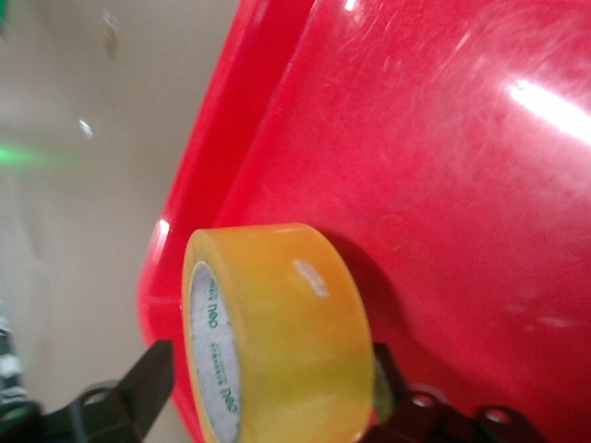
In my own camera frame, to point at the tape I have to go up.
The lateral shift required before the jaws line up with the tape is 0.7 cm to the right.
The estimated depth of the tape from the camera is 12.2 cm.
